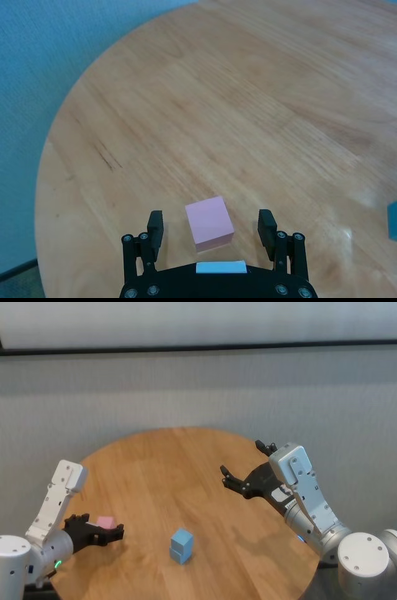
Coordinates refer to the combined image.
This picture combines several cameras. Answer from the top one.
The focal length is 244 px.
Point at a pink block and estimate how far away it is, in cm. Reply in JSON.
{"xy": [210, 222], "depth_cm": 17.6}
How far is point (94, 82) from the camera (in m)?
0.309
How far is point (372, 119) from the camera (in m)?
0.259
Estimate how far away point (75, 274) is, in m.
0.187
